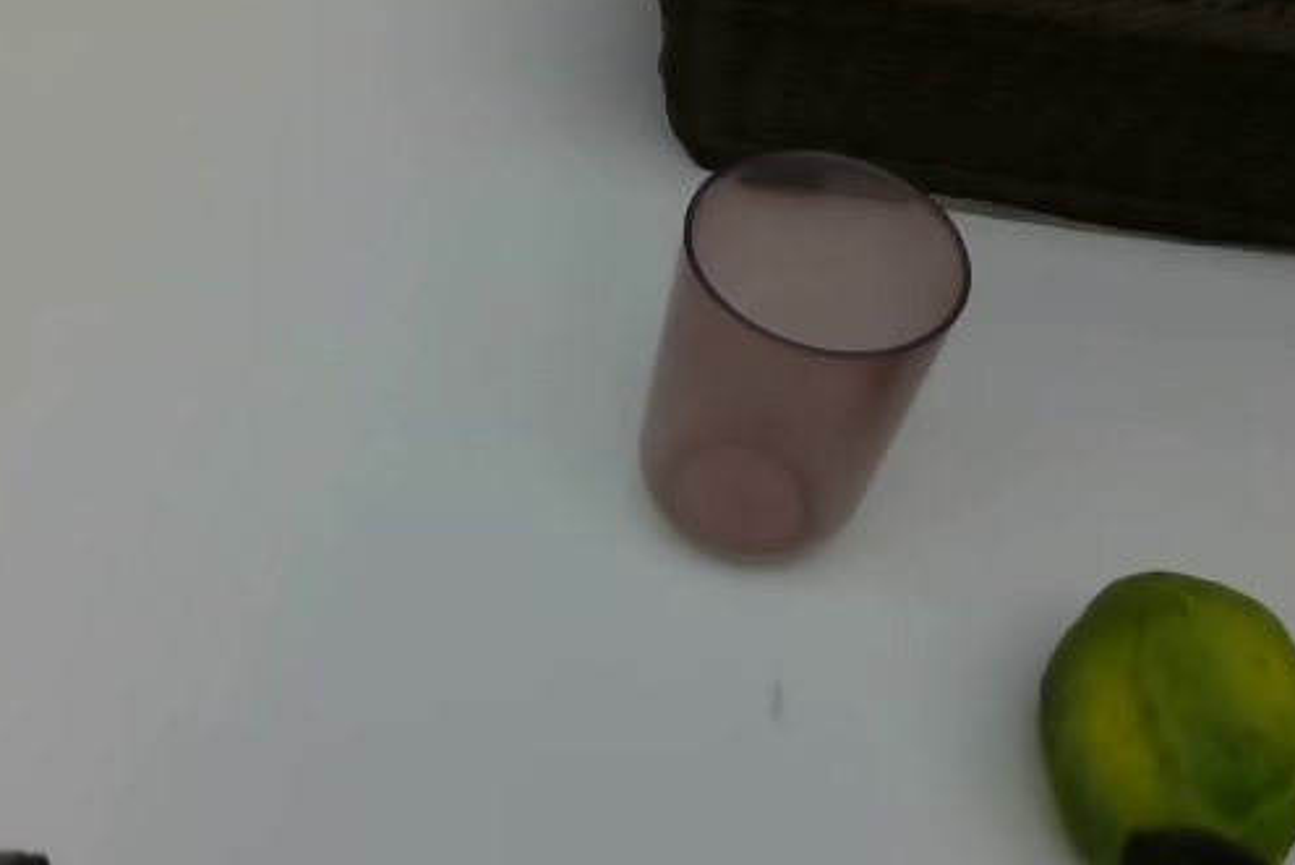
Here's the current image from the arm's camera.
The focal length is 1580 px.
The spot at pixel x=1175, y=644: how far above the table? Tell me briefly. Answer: It's 5.4 centimetres up.
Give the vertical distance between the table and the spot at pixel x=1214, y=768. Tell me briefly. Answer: Its height is 5.0 centimetres.
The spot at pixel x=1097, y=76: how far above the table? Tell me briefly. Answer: It's 6.7 centimetres up.
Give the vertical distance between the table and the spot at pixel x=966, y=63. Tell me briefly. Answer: Its height is 6.4 centimetres.
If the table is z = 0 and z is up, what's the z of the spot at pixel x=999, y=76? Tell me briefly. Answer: Its height is 6.1 centimetres.
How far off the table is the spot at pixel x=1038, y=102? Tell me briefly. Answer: It's 5.3 centimetres up.
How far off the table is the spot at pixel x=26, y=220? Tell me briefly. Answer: It's 0.0 centimetres up.
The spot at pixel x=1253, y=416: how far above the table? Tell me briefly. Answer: Its height is 0.0 centimetres.
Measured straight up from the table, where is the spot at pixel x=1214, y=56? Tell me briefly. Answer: It's 8.1 centimetres up.
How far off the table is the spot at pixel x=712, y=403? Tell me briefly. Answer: Its height is 6.6 centimetres.
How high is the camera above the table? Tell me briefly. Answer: It's 35.4 centimetres up.
